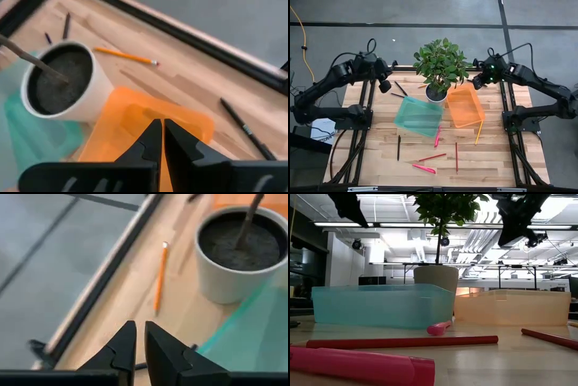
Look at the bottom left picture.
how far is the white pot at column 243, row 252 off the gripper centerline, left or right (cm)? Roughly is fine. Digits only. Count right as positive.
+17
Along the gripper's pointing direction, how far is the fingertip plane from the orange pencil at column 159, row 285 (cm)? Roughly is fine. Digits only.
31
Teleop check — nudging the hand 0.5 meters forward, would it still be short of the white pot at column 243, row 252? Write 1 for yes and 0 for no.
0
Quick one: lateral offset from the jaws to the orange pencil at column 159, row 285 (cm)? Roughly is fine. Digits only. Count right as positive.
+6
